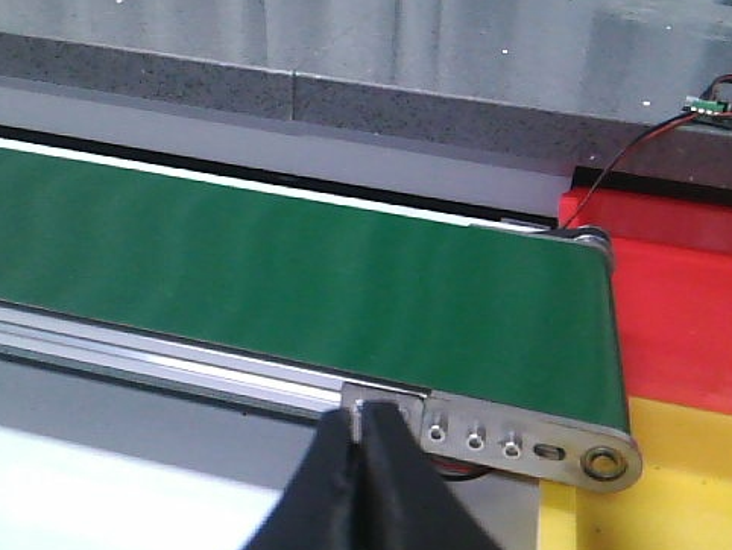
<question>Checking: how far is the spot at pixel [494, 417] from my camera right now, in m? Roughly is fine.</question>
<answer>0.29</answer>
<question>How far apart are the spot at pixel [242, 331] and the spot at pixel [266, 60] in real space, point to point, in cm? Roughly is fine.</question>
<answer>34</answer>
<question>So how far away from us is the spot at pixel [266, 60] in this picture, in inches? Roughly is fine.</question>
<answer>23</answer>
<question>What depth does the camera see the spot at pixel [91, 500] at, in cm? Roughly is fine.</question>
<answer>32</answer>
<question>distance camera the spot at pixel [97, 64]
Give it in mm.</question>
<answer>597</answer>
